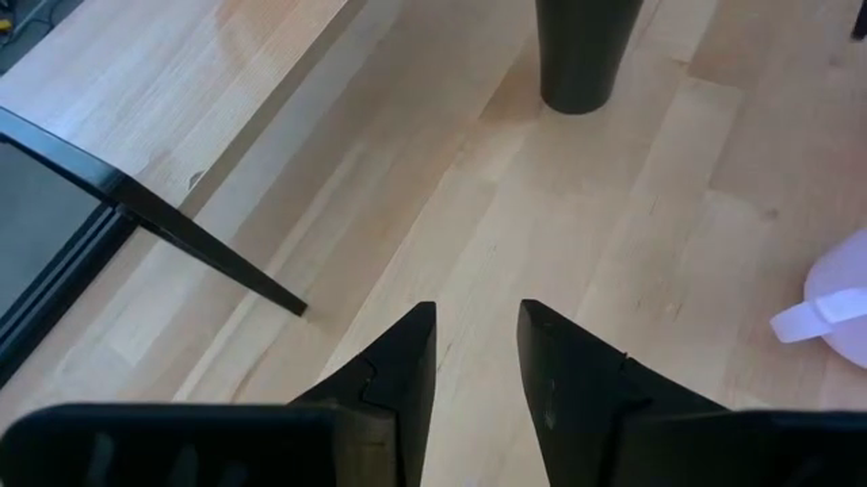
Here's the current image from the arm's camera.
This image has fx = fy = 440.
- What's the distance from the claw tips to the handle at 808,319? Report lengths in inches. No need to be exact.
= 8
